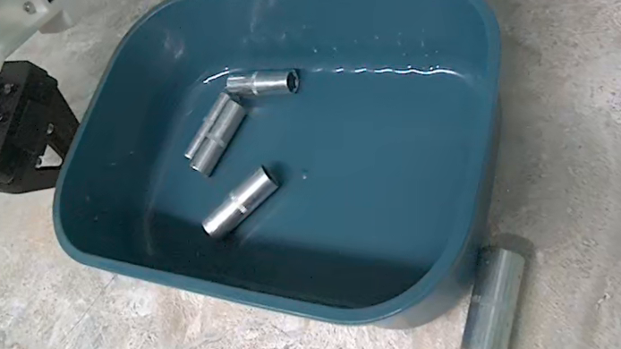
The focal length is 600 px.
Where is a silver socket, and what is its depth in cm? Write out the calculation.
Position in the image: (247, 197)
Opposite edges: (207, 233), (270, 176)
Apparent size = √((270 - 207)² + (233 - 176)²) = 85 px
Actual size ≈ 4.7 cm
Distance = focal length × actual size / apparent size = 600 × 4.7 / 85 = 33.2 cm
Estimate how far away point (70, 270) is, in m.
0.396
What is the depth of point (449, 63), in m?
0.326
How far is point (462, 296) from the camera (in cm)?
27.8
